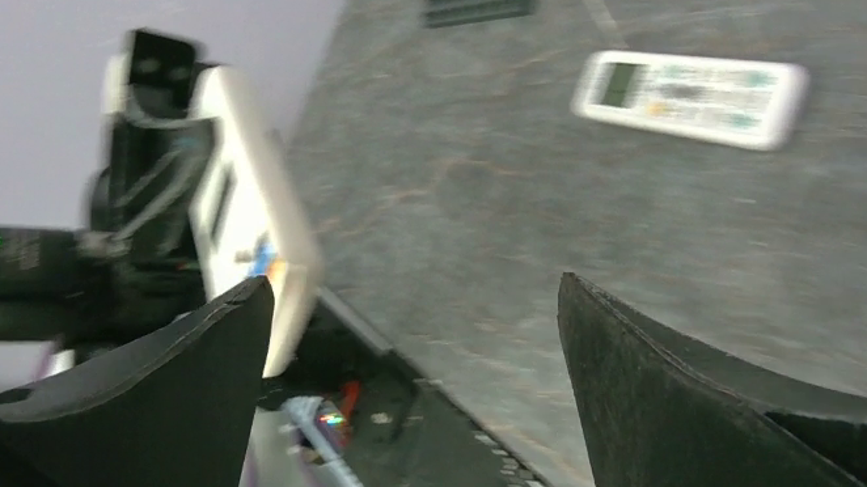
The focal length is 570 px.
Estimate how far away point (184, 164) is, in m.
0.229
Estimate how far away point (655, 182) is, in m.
0.370
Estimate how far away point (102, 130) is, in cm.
62.8
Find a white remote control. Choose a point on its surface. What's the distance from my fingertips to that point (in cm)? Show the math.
Where the fingertips would meet: pixel (413, 288), depth ≈ 14.9 cm
White remote control: pixel (713, 100), depth ≈ 33.4 cm
Forward = object depth - fingertip depth = 33.4 - 14.9 = 18.5 cm
Right of the fingertips ≈ 17.6 cm
Down from the fingertips ≈ -9.0 cm
Straight-line distance = √(forward² + right² + down²) = √(18.5² + 17.6² + (-9.0)²) = 27.1 cm
